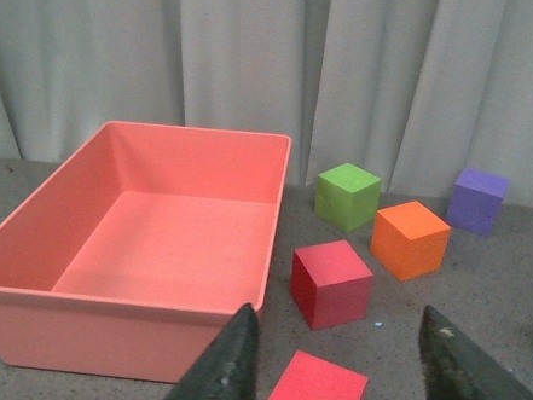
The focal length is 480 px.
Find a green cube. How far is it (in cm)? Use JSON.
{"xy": [346, 189], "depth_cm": 61.7}
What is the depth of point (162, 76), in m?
0.684
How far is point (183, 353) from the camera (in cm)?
39.3
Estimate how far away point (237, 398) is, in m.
0.078
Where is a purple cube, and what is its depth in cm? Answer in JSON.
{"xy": [480, 190], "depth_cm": 62.7}
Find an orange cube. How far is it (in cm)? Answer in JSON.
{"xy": [411, 237], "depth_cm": 52.8}
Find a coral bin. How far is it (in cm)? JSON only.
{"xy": [123, 265], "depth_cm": 55.2}
